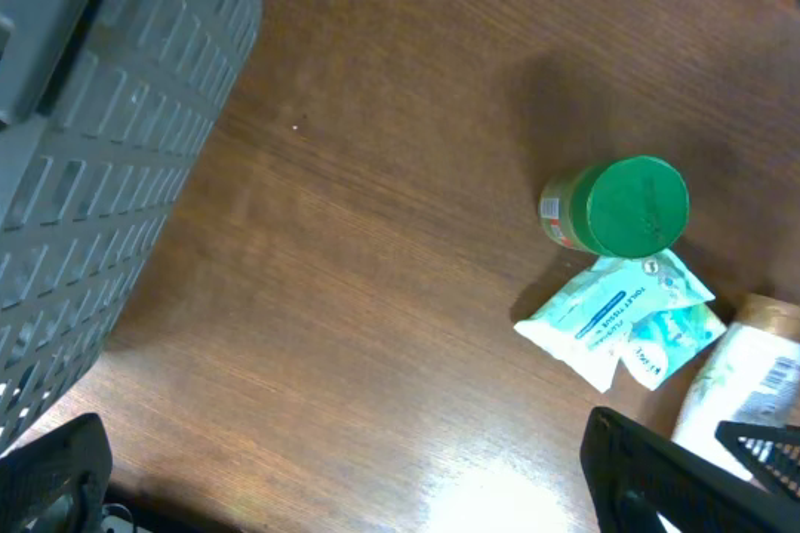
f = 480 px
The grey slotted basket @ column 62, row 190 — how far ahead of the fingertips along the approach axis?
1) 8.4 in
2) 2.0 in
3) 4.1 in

3

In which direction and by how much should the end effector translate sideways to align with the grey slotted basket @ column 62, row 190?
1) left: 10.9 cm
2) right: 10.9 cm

1

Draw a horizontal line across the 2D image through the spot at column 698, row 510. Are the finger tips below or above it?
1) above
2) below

1

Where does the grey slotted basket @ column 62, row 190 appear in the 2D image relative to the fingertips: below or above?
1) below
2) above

2

